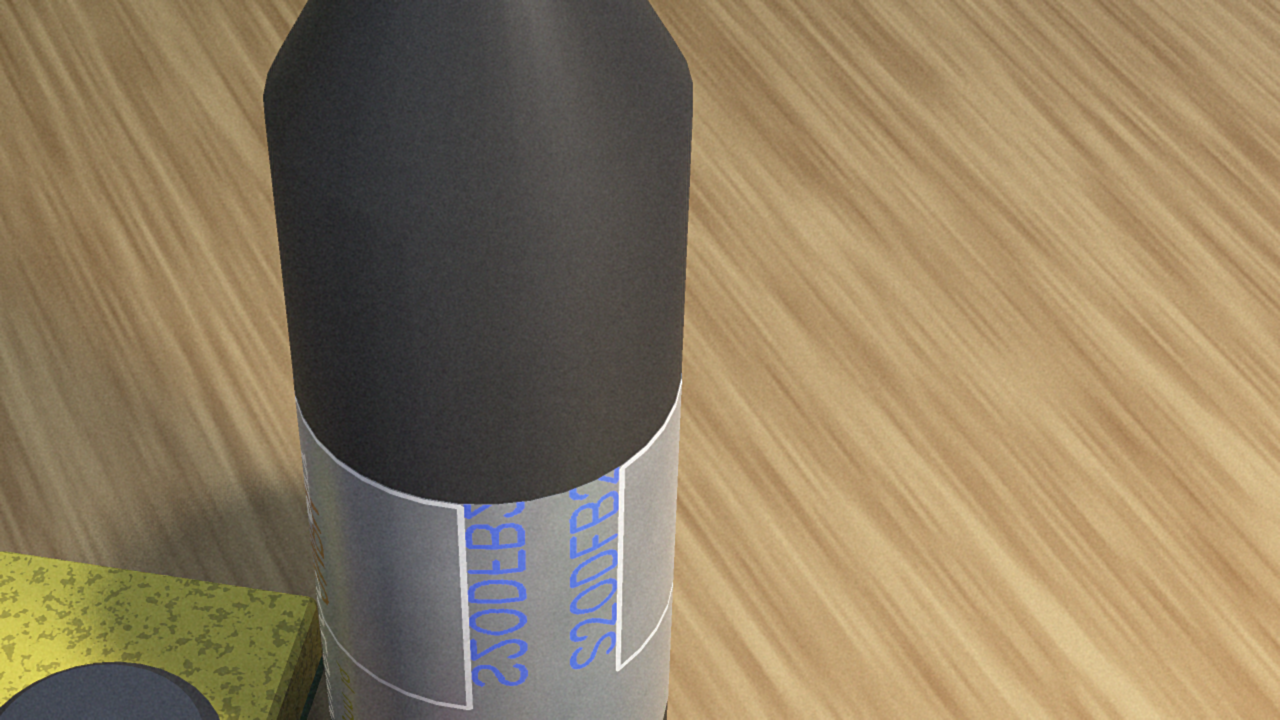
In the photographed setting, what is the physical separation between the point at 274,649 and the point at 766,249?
0.246 m

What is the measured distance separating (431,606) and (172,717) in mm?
68

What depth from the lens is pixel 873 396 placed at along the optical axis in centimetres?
77.1

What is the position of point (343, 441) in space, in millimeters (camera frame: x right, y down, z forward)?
(-64, 18, 527)

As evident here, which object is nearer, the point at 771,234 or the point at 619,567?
the point at 619,567

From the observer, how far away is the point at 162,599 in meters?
0.666

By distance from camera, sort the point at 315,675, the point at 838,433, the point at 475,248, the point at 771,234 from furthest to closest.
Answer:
the point at 771,234, the point at 838,433, the point at 315,675, the point at 475,248

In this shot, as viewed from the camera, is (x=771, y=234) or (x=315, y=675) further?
(x=771, y=234)

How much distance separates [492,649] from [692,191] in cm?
31.4

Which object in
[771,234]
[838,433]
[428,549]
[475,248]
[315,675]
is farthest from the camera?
[771,234]

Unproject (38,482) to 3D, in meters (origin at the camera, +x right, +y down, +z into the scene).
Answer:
(-0.181, 0.037, 0.738)

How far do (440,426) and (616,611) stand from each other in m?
0.081

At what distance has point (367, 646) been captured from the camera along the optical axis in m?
0.573

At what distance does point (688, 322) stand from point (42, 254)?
0.215 metres

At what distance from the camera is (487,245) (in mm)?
474

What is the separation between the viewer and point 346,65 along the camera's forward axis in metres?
0.471

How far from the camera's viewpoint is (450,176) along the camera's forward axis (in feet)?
1.535

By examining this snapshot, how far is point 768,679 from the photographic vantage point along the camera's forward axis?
689mm

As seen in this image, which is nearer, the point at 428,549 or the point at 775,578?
the point at 428,549

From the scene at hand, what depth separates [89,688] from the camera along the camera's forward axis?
513 millimetres

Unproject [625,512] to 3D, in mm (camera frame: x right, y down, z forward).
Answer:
(-3, 34, 546)

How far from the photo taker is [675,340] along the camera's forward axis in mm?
533
